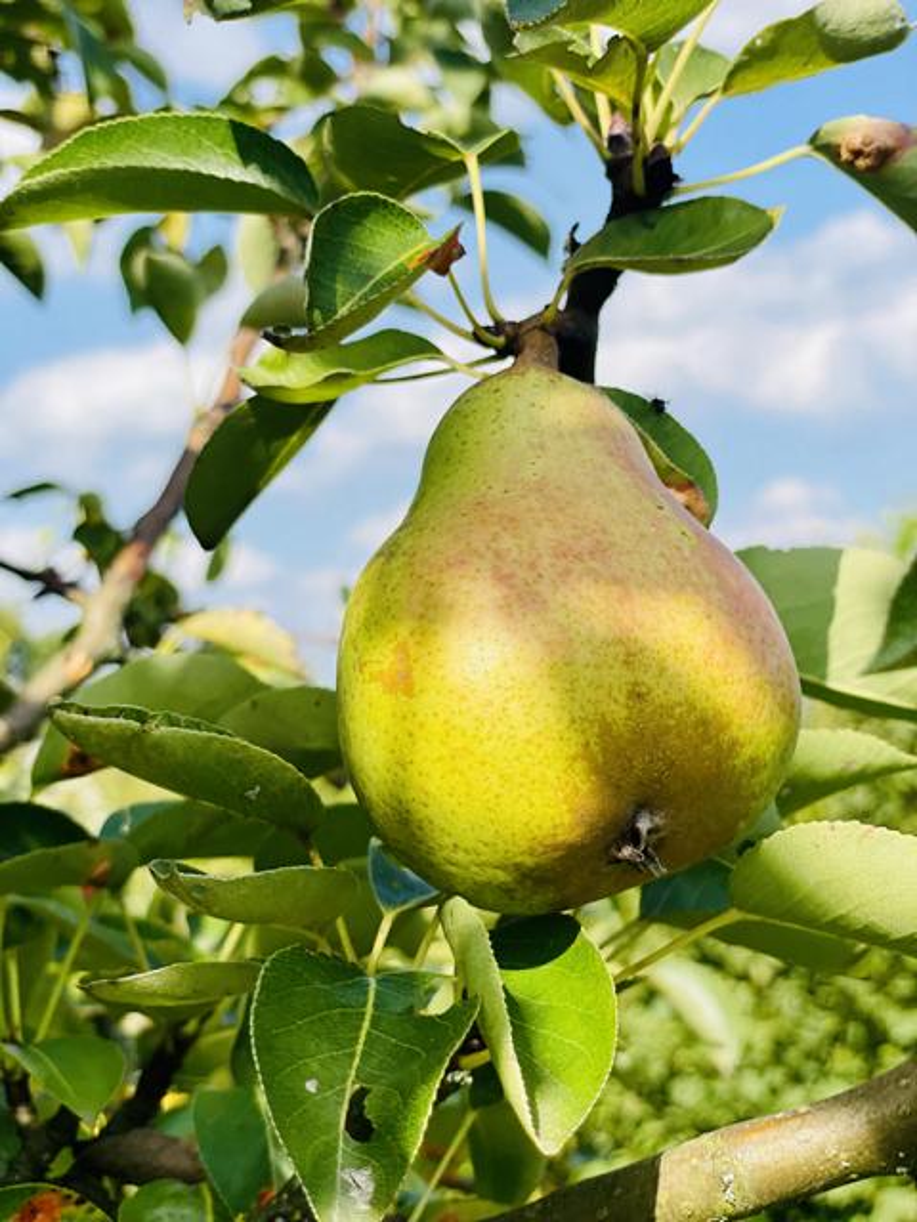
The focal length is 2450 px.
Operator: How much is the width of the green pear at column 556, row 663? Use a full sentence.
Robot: The breadth of the green pear at column 556, row 663 is about 7.5 centimetres.
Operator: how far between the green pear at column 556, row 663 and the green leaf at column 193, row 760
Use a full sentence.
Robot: Measured point to point, the green pear at column 556, row 663 and the green leaf at column 193, row 760 are 7.4 centimetres apart.
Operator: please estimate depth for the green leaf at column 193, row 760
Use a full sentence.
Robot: The range from the camera to the green leaf at column 193, row 760 is 43.3 centimetres.
